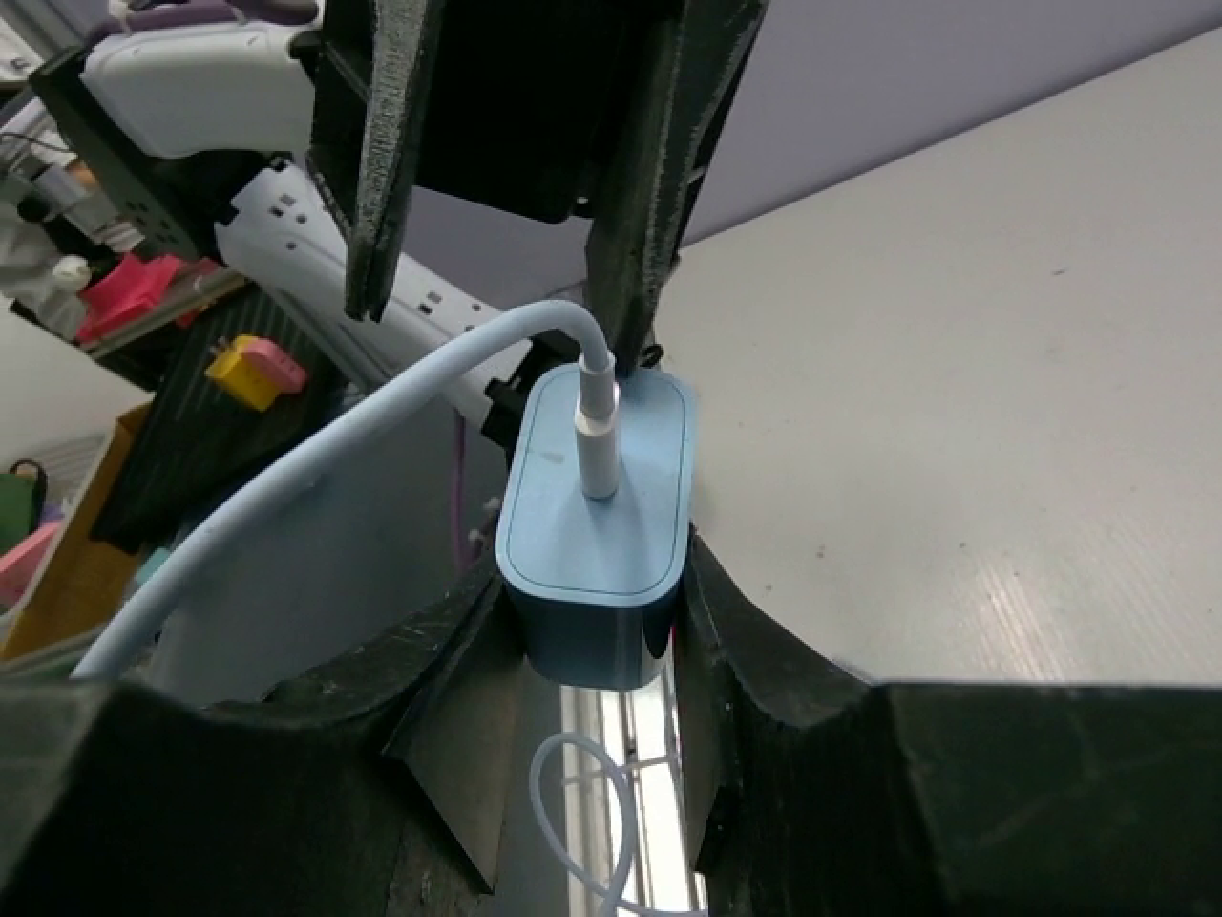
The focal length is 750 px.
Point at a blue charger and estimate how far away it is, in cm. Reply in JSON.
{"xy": [592, 568], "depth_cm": 10.7}
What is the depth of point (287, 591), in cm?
67.4
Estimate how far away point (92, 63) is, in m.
0.365
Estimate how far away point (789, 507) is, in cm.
51.8
